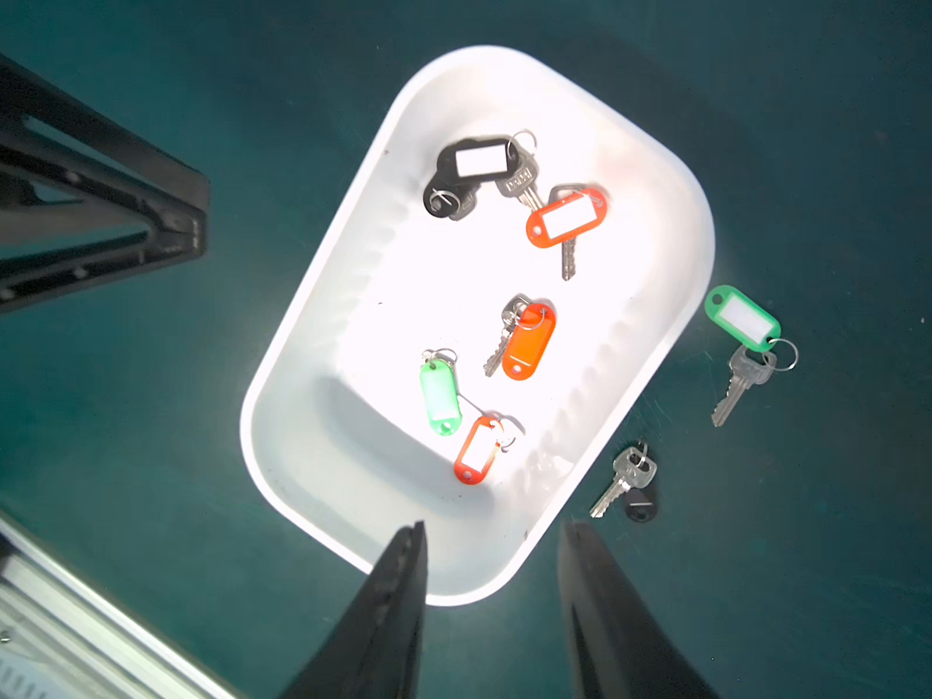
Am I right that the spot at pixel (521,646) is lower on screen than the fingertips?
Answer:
yes
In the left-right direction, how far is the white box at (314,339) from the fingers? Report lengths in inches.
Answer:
3.9 inches left
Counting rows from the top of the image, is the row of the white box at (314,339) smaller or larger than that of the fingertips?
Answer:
smaller
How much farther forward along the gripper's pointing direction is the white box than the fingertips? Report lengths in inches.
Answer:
approximately 5.5 inches
